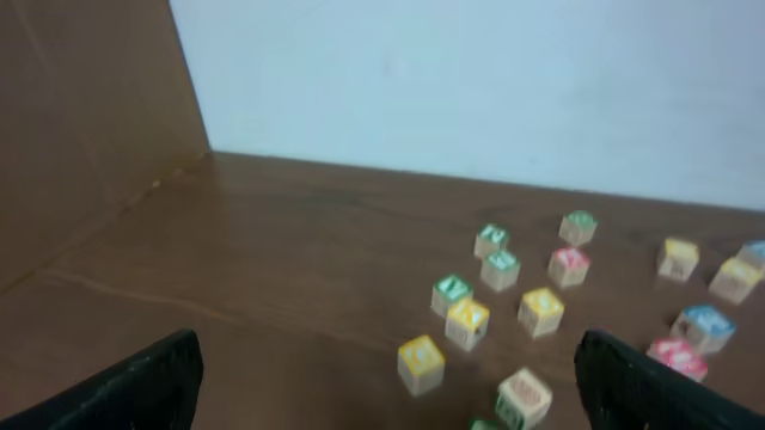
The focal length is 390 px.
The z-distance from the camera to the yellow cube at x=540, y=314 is 36.0 centimetres.
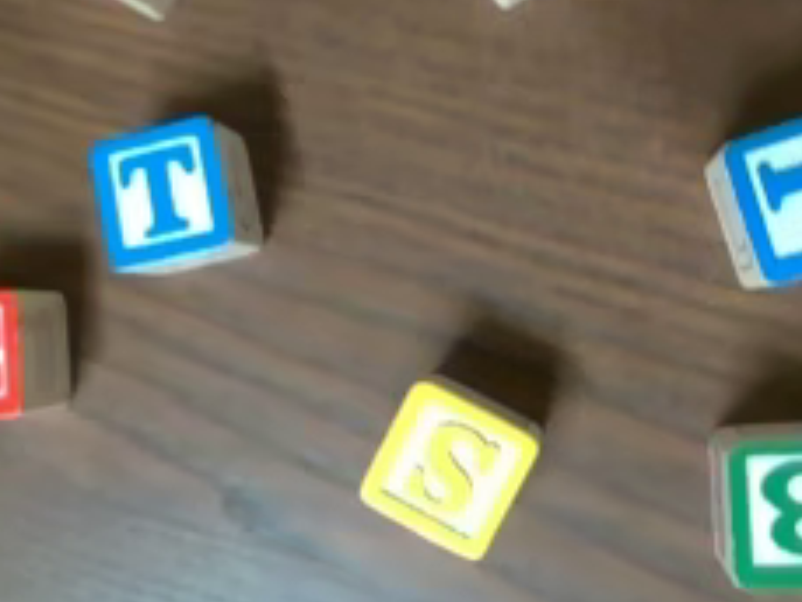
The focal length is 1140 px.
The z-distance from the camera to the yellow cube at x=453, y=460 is 24.4 centimetres.
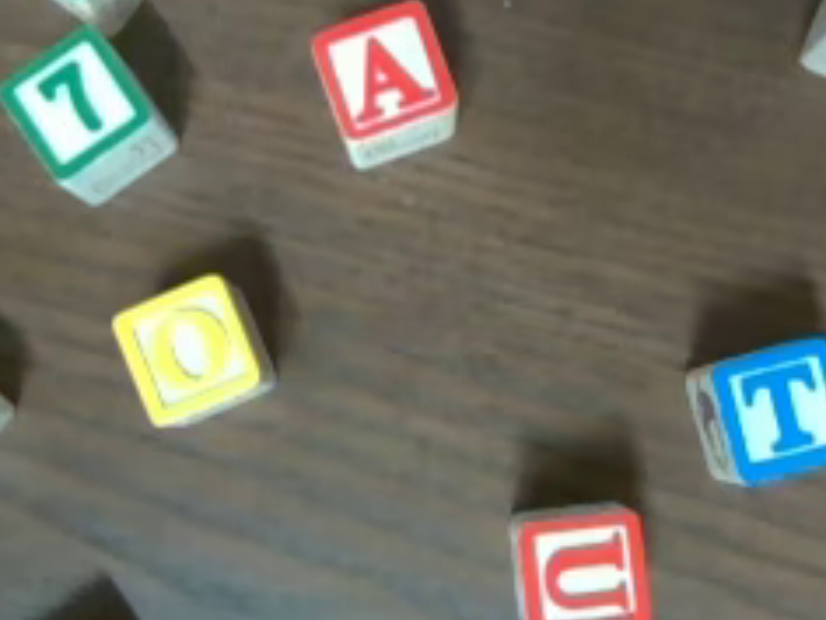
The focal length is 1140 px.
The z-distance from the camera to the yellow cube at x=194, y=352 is 28.1 centimetres.
